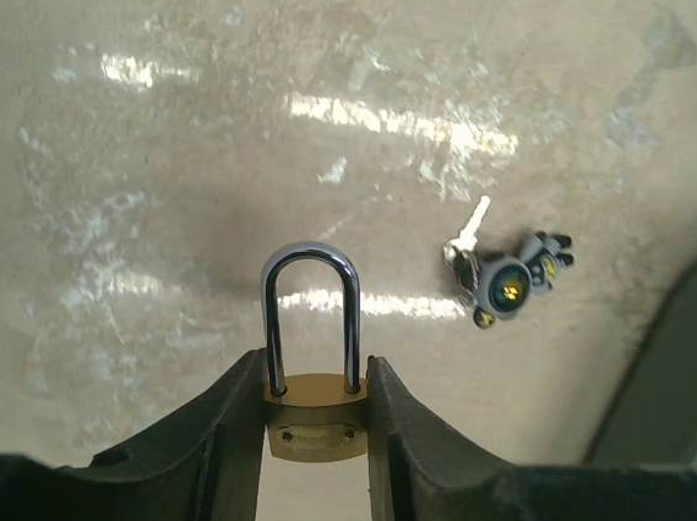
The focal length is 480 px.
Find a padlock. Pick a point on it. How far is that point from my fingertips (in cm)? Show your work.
Where the fingertips would meet: pixel (317, 364), depth ≈ 14.8 cm
Padlock: pixel (315, 410), depth ≈ 12.7 cm
Forward = object depth − fingertip depth = 12.7 − 14.8 = -2.1 cm
Right of the fingertips ≈ 0.1 cm
Down from the fingertips ≈ 0.9 cm
Straight-line distance = √(forward² + right² + down²) = √((-2.1)² + 0.1² + 0.9²) = 2.3 cm
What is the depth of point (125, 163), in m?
0.168
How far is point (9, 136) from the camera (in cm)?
15.6
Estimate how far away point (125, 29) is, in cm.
15.4
